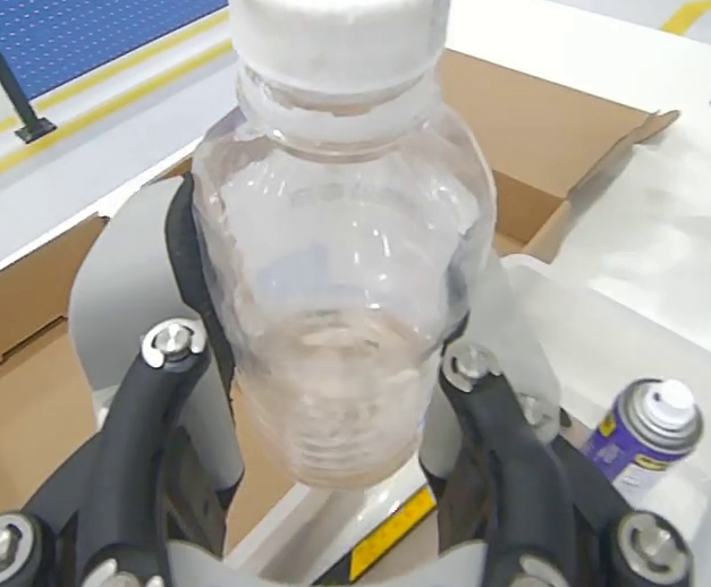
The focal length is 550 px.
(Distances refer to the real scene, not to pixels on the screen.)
I'm wondering how far the spot at 119,288 is from the spot at 68,152. Reply in plain English.
~2.27 m

camera to the spot at 104,126 distance pls
Reply in plain English.
I'd estimate 2.12 m.

What is the depth value of the spot at 458,224? Reply in plain English.
0.09 m from the camera.

